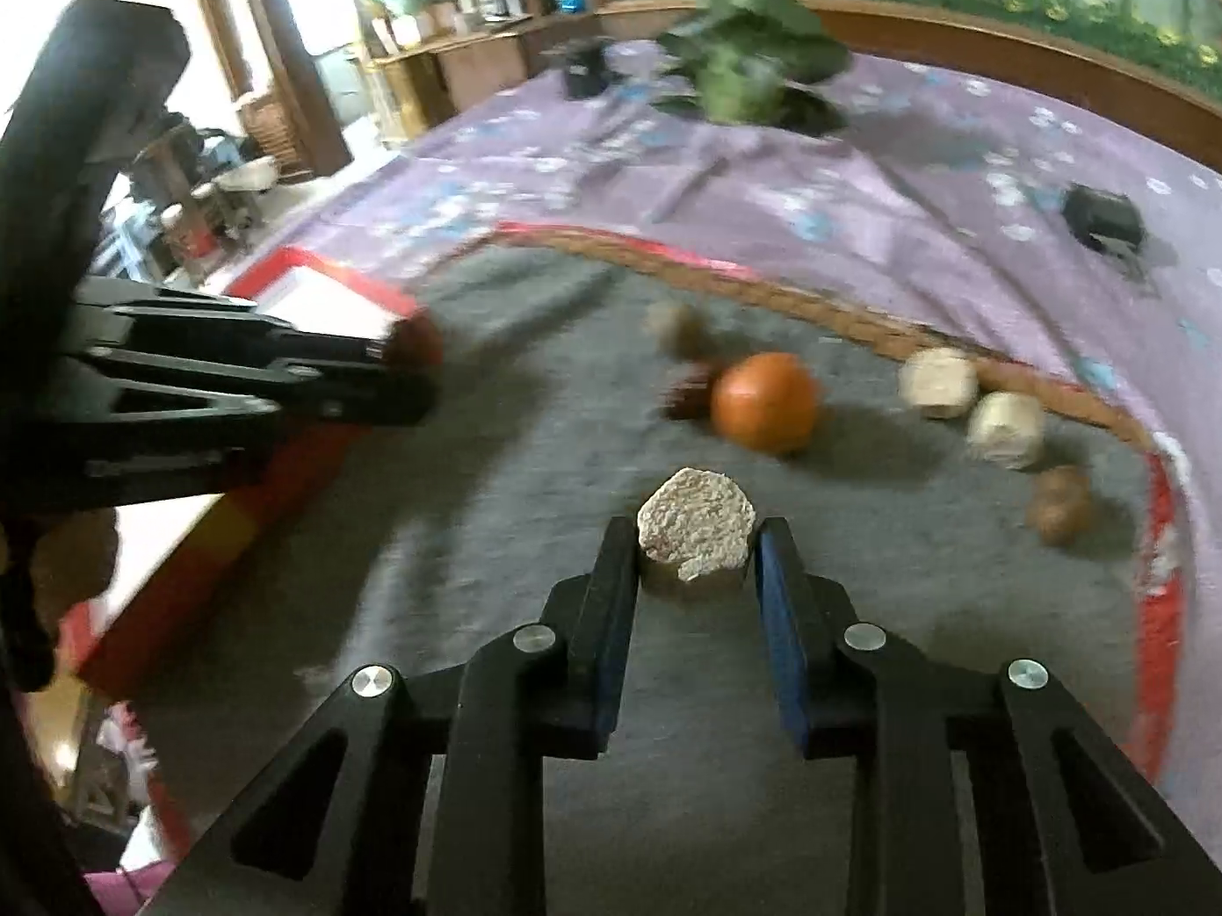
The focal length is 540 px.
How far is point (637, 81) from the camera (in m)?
0.520
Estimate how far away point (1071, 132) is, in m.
0.364
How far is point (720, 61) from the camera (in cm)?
35.1
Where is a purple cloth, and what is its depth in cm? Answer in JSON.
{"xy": [928, 216], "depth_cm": 25.2}
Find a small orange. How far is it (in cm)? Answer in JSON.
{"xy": [762, 398], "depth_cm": 16.9}
